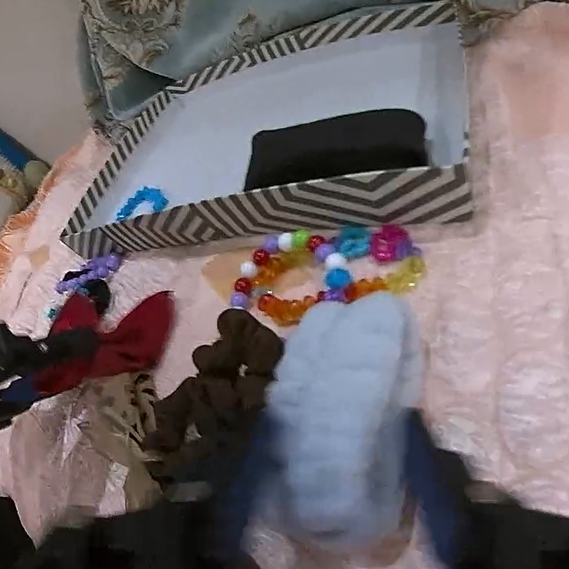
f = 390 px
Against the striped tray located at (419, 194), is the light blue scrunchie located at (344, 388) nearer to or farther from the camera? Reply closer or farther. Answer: Closer
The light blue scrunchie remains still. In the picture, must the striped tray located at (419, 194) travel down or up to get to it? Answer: Down
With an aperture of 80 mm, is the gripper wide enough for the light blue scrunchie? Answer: Yes
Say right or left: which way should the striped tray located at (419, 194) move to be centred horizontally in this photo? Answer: Left
